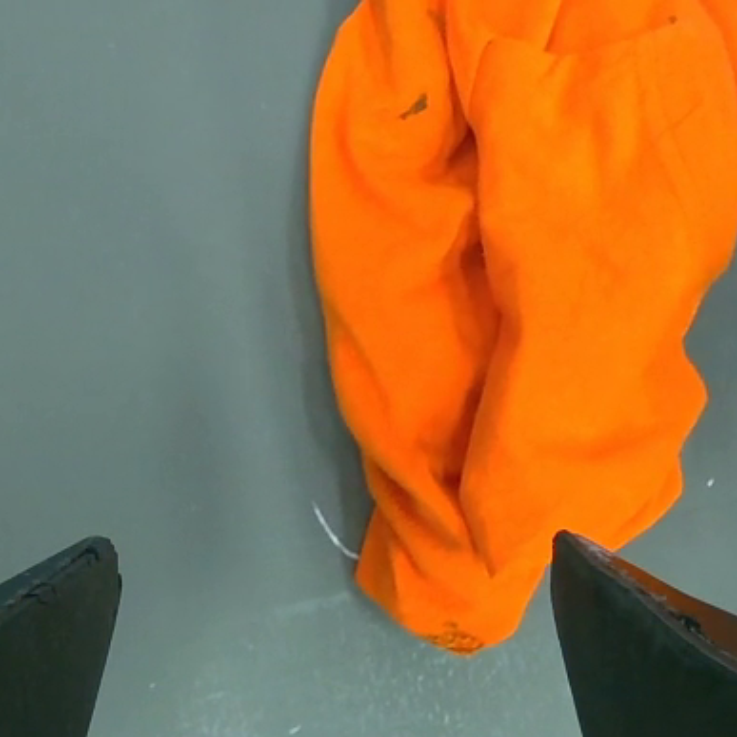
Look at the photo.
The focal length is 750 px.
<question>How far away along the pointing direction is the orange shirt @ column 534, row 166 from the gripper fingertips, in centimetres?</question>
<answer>14.4 cm</answer>
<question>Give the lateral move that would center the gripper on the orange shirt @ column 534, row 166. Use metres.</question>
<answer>0.064 m right</answer>
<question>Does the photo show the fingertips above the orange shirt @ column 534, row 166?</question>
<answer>no</answer>
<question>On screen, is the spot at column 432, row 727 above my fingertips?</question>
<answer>no</answer>
